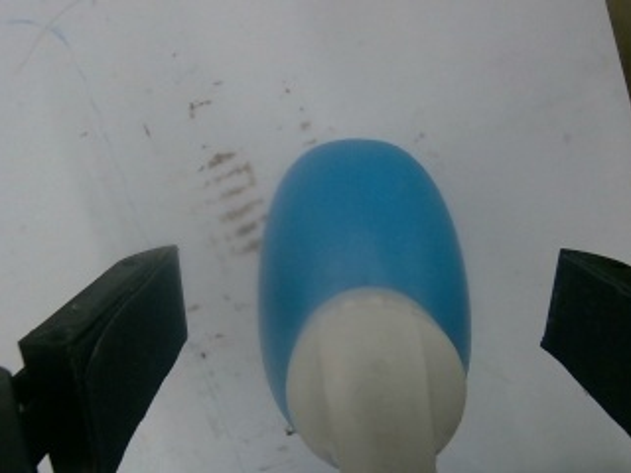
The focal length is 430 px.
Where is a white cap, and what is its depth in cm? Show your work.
Location: (375, 375)
Opposite edges: (288, 380), (464, 380)
Span in pixels = 464 − 288 = 176 px
Actual span ≈ 3.1 cm
Depth = focal length × actual span / span in pixels = 430 × 3.1 / 176 = 7.6 cm
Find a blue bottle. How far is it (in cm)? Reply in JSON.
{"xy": [365, 304], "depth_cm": 7.9}
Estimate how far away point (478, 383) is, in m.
0.27
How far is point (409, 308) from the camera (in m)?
0.08
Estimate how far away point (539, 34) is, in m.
0.25
